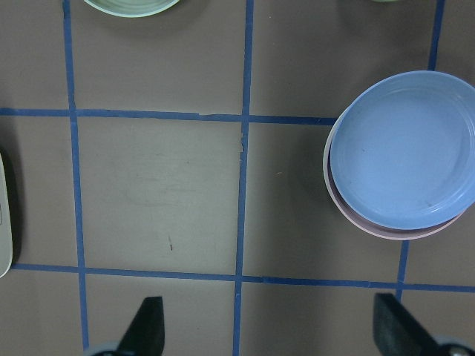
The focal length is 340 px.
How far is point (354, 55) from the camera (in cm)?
45.6
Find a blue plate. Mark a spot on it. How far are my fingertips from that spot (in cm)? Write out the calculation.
Where the fingertips would meet: at (266, 302), depth ~ 16.0 cm
Blue plate: at (403, 150), depth ~ 47.1 cm
Ahead = object depth - fingertip depth = 47.1 - 16.0 = 31.1 cm
Right of the fingertips ~ 21.1 cm
Down from the fingertips ~ -9.6 cm
Distance = sqrt(ahead**2 + right**2 + down**2) = sqrt(31.1**2 + 21.1**2 + (-9.6)**2) = 38.8 cm
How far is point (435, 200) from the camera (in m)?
0.47
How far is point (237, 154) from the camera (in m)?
0.49
